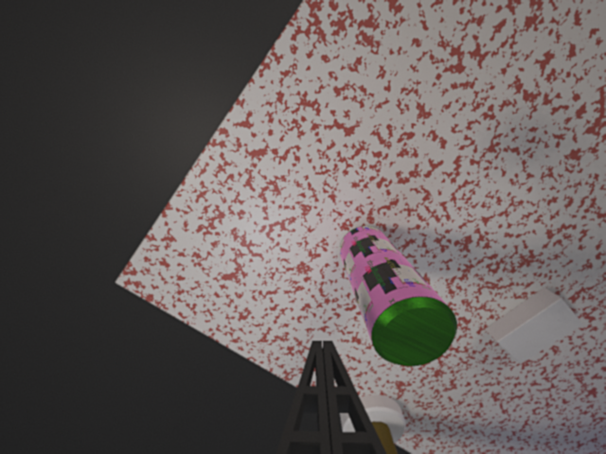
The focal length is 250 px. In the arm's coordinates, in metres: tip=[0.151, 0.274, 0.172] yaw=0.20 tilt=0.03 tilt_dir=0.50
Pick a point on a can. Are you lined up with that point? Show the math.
Can: at (396, 301)
Where the gripper would land: (309, 240)
Gap right in the image ≈ 0.046 m
Gap up in the image ≈ 0.015 m (measured in the arm's xy plane; from this camera angle, the point appears below the landing spot)
Image right, in the arm's axes = (cos(yaw), sin(yaw)) = (cos(0.20), sin(0.20)) = (0.980, 0.199)
Image up, in the arm's axes = (-sin(yaw), cos(yaw)) = (-0.199, 0.980)
Move = gap right * image right + gap up * image up = 0.046 * (0.980, 0.199) + 0.015 * (-0.199, 0.980) = (0.042, 0.024) m
Target = tip + move = (0.151, 0.274) + (0.042, 0.024) = (0.193, 0.298) m
Length of the move = sqrt(0.042^2 + 0.024^2) = 0.048 m
Lined up (within 0.02 m)? 0.048 >= 0.02, so no
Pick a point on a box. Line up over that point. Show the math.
Box: at (534, 324)
Where the gripper would land: (309, 240)
Gap right in the image ≈ 0.264 m
Gap up in the image ≈ -0.097 m
Image right, in the arm's axes = (cos(yaw), sin(yaw)) = (cos(0.20), sin(0.20)) = (0.980, 0.199)
Image up, in the arm's axes = (-sin(yaw), cos(yaw)) = (-0.199, 0.980)
Move = gap right * image right + gap up * image up = 0.264 * (0.980, 0.199) + (-0.097) * (-0.199, 0.980) = (0.278, -0.043) m
Target = tip + move = (0.151, 0.274) + (0.278, -0.043) = (0.429, 0.231) m
Length of the move = sqrt(0.278^2 + (-0.043)^2) = 0.281 m
Lined up to begin with (within 0.02 m)? 0.281 >= 0.02, so no
